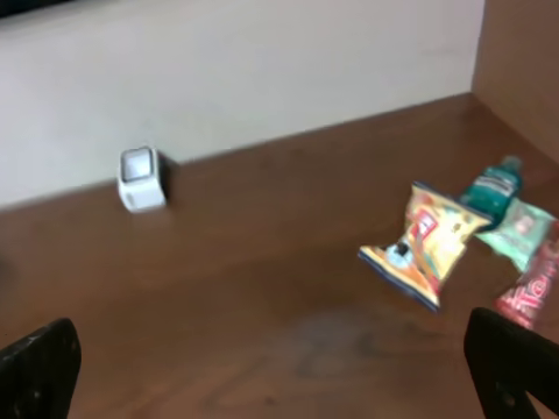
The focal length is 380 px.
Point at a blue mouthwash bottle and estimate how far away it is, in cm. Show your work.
Pixel: (489, 196)
Opposite edges: (479, 176), (509, 203)
Apparent size = sqrt((509 - 479)**2 + (203 - 176)**2) = 40 px
Physical size ~ 7.1 cm
Depth = focal length * physical size / apparent size = 380 * 7.1 / 40 = 67.5 cm
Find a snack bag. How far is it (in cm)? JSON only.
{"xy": [414, 263], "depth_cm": 55.1}
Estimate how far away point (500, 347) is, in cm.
8.0
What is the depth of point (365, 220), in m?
0.700
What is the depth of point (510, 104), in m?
0.803
